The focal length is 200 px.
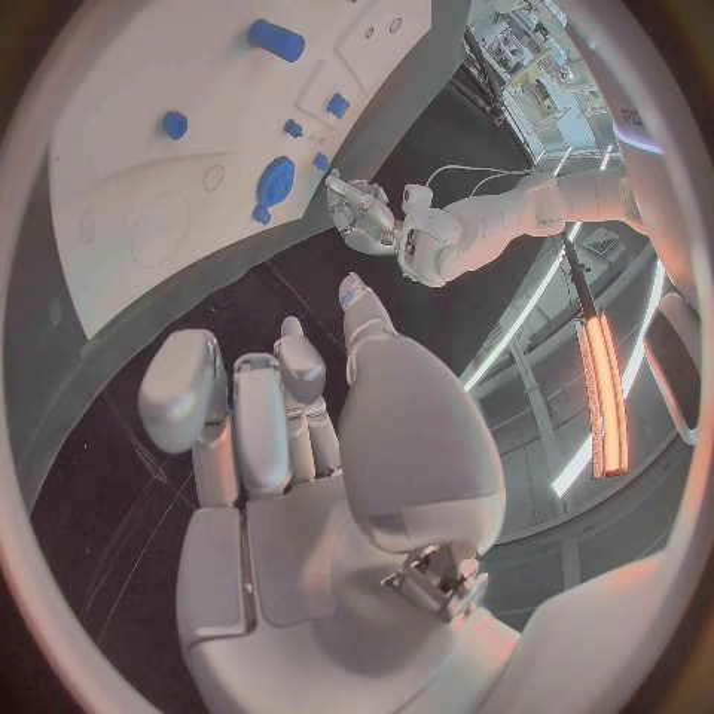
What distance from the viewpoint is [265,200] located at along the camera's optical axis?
22.0 centimetres

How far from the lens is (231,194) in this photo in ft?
0.574

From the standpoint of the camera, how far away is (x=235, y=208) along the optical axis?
201 mm

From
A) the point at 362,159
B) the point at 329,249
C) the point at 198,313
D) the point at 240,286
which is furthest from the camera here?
the point at 329,249

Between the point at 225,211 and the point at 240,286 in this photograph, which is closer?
the point at 225,211

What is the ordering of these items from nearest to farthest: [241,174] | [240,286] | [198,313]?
[241,174] → [198,313] → [240,286]

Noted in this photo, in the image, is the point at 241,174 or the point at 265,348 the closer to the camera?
the point at 241,174

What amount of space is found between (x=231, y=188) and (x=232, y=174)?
16 millimetres

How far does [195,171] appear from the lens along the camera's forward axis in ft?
0.371

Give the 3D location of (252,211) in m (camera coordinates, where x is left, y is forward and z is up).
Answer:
(0.139, 0.237, 0.165)

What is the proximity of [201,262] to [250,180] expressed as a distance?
10.6cm

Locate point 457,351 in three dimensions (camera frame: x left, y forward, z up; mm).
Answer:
(-699, 1194, 28)

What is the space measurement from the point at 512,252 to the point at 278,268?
4.690 ft

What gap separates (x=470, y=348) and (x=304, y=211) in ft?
4.044

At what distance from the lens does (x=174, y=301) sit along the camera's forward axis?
0.201m

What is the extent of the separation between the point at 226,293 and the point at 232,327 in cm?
11.5

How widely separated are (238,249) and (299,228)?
21.3 cm

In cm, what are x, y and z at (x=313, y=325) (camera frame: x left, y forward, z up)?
(17.6, 94.8, 12.4)

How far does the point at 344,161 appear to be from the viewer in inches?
14.12

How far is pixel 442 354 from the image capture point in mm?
1186

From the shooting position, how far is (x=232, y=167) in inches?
5.84

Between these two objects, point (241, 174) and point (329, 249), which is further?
point (329, 249)

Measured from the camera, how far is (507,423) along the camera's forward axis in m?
2.162
